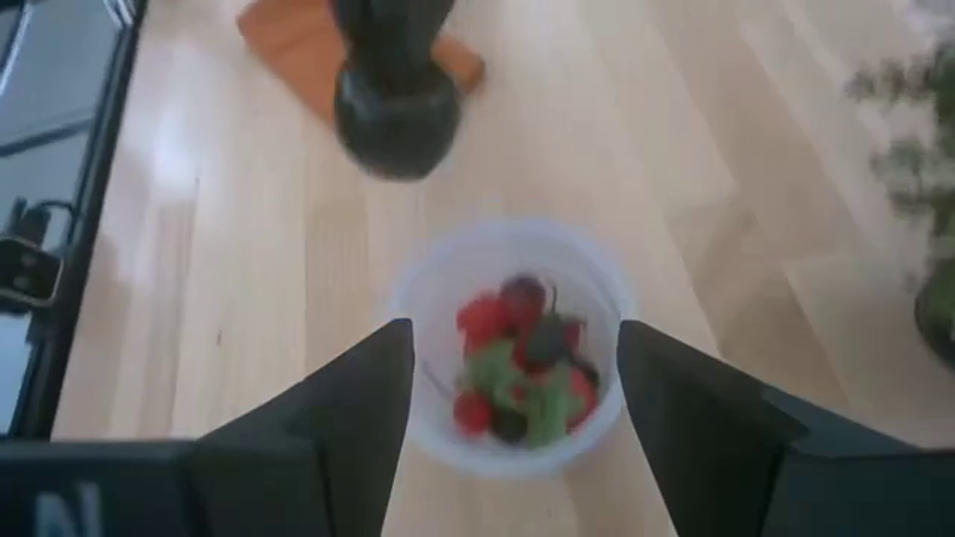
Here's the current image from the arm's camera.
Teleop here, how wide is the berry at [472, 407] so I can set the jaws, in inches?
Somewhere near 0.7 inches.
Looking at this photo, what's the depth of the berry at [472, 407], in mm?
Close to 228 millimetres.
